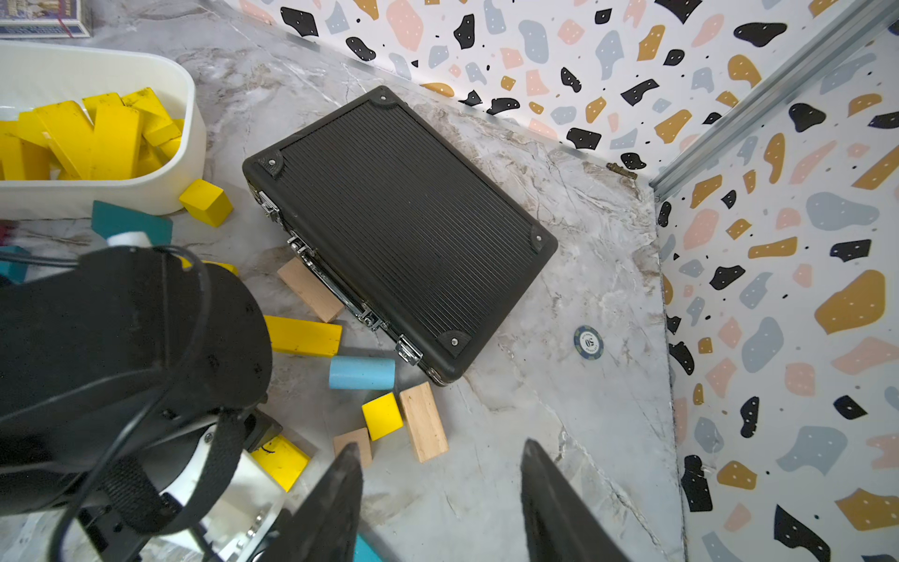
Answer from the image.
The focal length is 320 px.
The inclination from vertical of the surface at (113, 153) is 71 degrees.
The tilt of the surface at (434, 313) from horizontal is 2 degrees.
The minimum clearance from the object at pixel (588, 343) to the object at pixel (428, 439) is 19.8 centimeters.
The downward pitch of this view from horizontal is 62 degrees.
